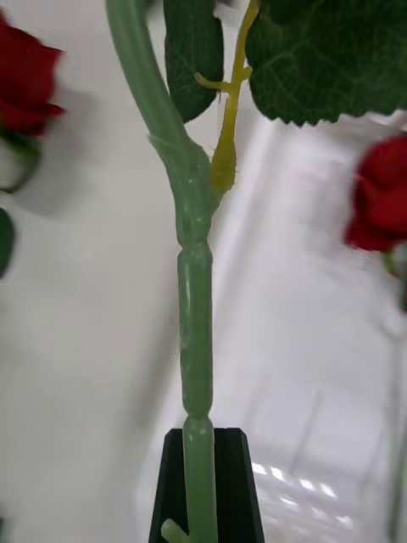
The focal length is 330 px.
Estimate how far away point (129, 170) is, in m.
0.272
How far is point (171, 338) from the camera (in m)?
0.277
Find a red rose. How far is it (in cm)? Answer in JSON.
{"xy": [27, 81], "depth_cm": 22.3}
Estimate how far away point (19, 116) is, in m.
0.236
